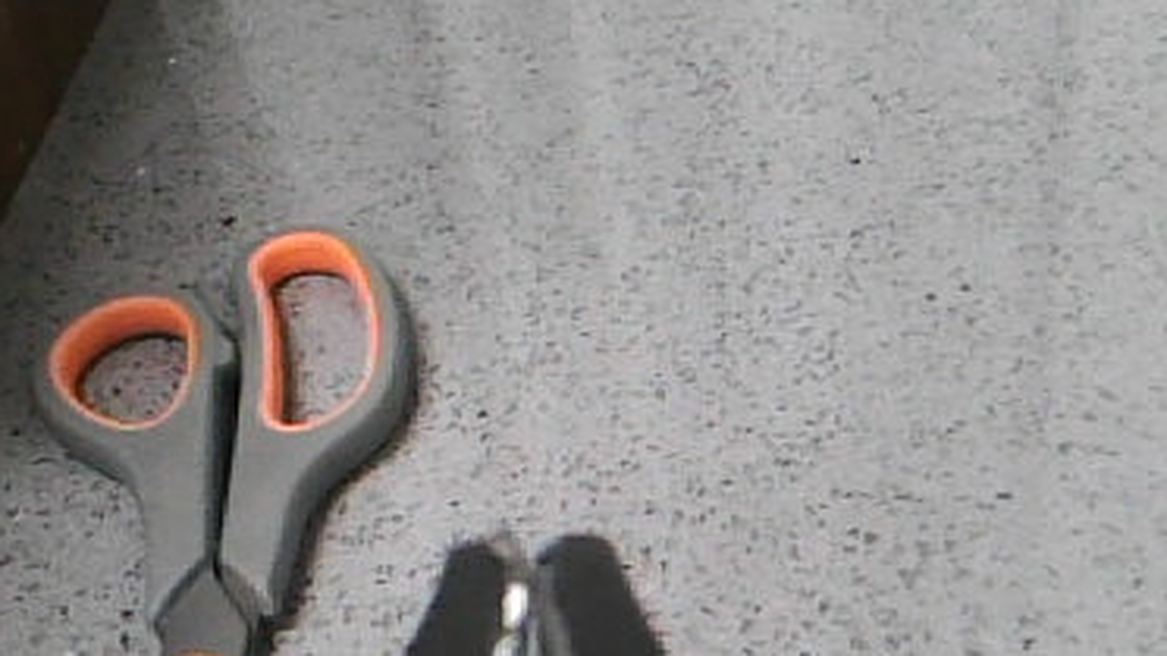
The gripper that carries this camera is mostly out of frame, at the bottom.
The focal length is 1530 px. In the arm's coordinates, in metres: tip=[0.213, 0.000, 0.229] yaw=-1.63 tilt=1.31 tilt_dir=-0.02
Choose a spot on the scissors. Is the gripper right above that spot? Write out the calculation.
Scissors: pixel (230, 475)
Spot straight below the gripper: below the image
Offset right in the image ≈ -0.076 m
Offset up in the image ≈ 0.138 m
Image right, in the arm's axes = (cos(yaw), sin(yaw)) = (cos(-1.63), sin(-1.63)) = (-0.059, -0.998)
Image up, in the arm's axes = (-sin(yaw), cos(yaw)) = (0.998, -0.059)
Move = offset right · image right + offset up · image up = -0.076 · (-0.059, -0.998) + 0.138 · (0.998, -0.059) = (0.142, 0.068) m
Goal = tip + move = (0.213, 0.000) + (0.142, 0.068) = (0.355, 0.068) m
Distance to move = √(0.142² + 0.068²) = 0.157 m
Lined up (within 0.02 m)? 0.157 ≥ 0.02, so no
